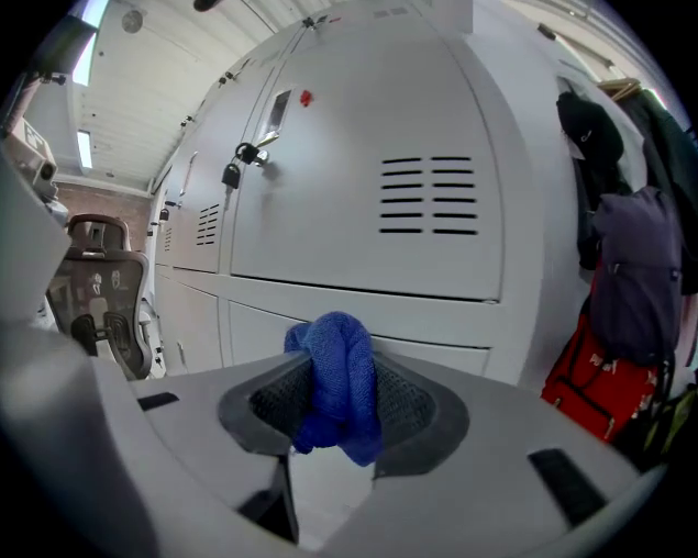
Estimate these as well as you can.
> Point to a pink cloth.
No pink cloth in this image
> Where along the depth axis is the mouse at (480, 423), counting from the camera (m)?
No mouse visible
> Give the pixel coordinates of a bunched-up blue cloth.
(336, 382)
